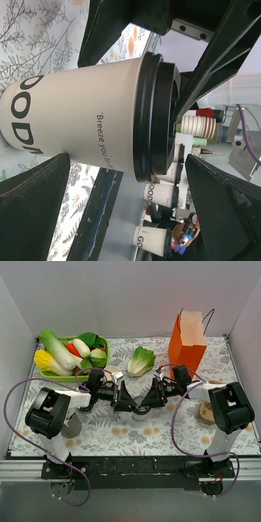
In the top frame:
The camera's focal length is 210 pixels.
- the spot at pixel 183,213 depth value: 106.5 centimetres
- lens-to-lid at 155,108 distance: 11.4 centimetres
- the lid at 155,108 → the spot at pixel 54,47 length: 15.2 centimetres
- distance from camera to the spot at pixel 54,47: 21.3 centimetres
